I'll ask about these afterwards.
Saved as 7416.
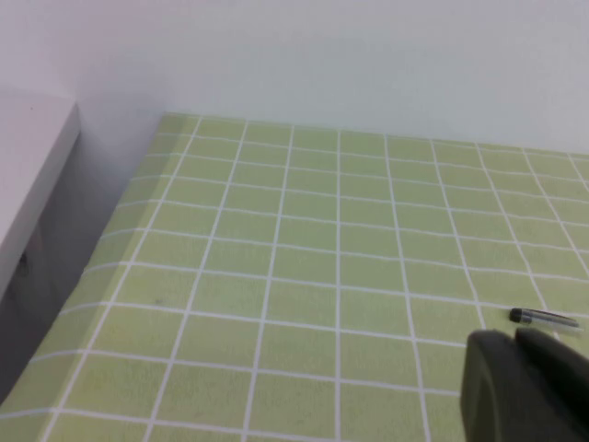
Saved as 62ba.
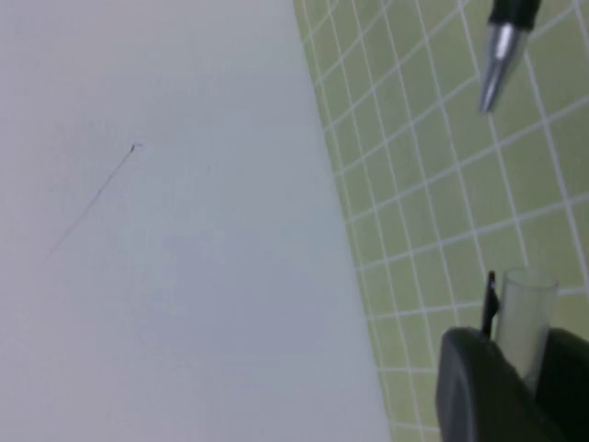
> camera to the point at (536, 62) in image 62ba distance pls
12.8 inches.
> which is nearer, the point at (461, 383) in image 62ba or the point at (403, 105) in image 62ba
The point at (461, 383) in image 62ba.
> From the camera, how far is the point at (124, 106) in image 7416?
23.1 inches.
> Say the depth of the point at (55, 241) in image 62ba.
17.7 inches.
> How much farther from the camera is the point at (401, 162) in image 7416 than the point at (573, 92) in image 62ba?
10.0 inches.
